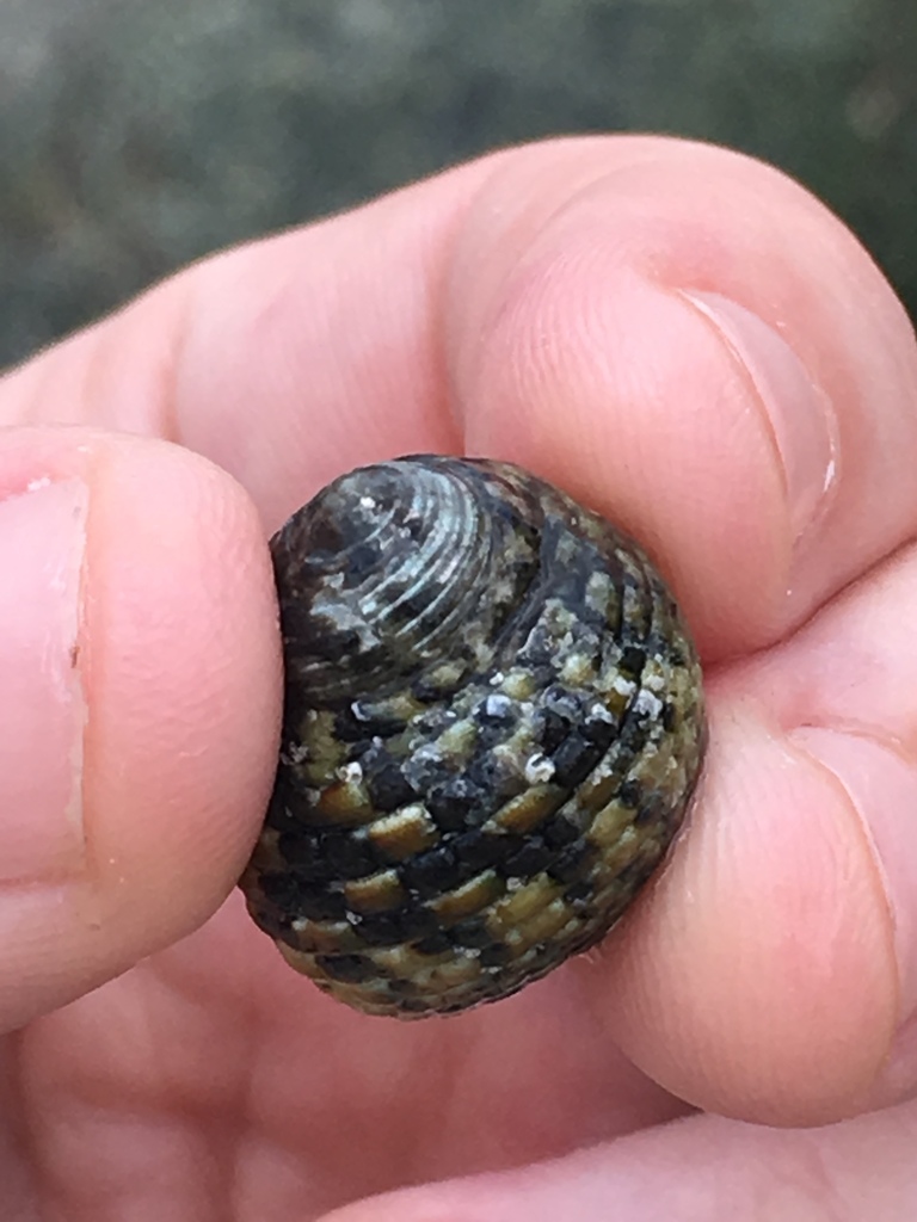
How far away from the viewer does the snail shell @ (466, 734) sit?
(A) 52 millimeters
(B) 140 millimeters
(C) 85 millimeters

C

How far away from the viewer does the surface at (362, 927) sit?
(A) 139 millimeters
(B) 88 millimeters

B

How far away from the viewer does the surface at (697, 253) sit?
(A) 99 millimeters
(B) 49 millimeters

A

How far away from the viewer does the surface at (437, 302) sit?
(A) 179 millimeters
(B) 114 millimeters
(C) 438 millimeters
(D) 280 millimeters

B

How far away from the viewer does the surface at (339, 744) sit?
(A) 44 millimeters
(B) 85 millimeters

B

